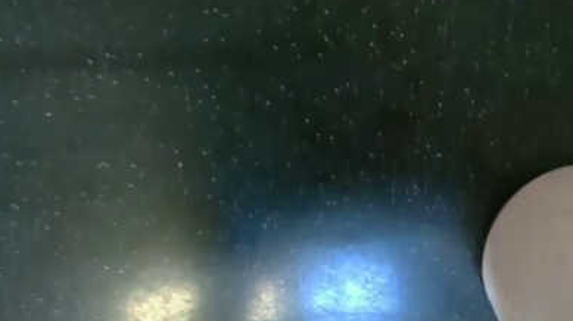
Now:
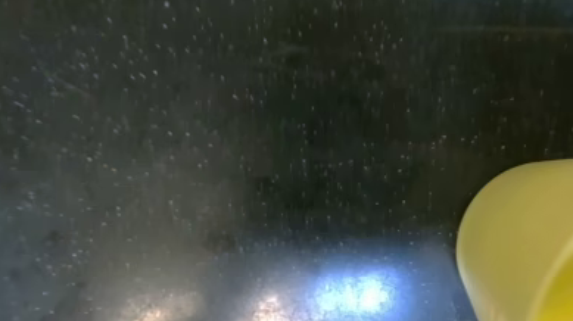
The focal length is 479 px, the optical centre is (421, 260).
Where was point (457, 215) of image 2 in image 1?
out of view
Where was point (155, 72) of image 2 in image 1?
out of view
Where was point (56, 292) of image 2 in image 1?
out of view
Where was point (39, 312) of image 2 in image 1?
out of view
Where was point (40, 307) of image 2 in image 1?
out of view
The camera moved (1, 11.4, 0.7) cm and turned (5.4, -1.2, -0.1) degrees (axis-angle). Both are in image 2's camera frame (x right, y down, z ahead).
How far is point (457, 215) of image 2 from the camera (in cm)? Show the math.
Match in image 1: out of view, so can't triangulate
Depth by eye ≈ 16.6 cm
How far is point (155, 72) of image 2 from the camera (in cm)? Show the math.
Match in image 1: out of view, so can't triangulate
Depth by eye ≈ 13.3 cm
